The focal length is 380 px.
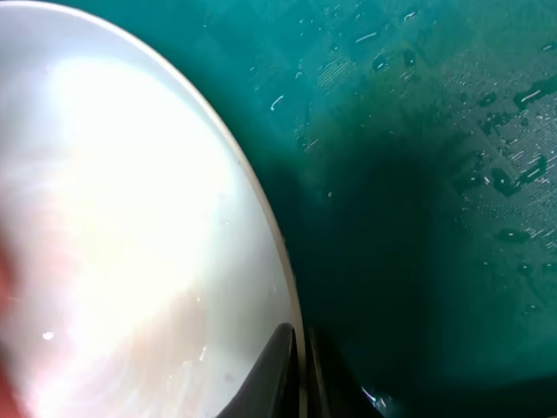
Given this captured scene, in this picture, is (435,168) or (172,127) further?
(172,127)

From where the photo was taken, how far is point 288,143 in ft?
0.341

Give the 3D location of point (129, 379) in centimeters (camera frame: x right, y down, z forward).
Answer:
(-4.8, 5.5, 12.3)

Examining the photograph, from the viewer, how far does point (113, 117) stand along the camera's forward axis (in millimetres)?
119

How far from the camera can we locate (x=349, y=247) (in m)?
0.099

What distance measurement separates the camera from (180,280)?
4.51 inches

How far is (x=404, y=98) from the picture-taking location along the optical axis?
0.304ft

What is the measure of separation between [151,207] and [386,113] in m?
0.074

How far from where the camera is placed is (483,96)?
0.087 meters

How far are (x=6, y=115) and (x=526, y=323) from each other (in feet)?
0.558

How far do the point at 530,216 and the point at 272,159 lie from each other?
6.6 centimetres

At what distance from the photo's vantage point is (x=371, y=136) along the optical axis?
0.096 m

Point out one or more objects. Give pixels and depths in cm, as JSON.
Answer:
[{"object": "tray floor", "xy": [490, 174], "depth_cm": 8.7}]

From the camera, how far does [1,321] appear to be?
5.57 inches

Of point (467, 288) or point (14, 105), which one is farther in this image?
point (14, 105)

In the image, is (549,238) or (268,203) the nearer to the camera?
(549,238)

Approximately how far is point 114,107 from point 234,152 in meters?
0.043

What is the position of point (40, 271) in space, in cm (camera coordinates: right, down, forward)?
(-8.2, 2.1, 13.4)
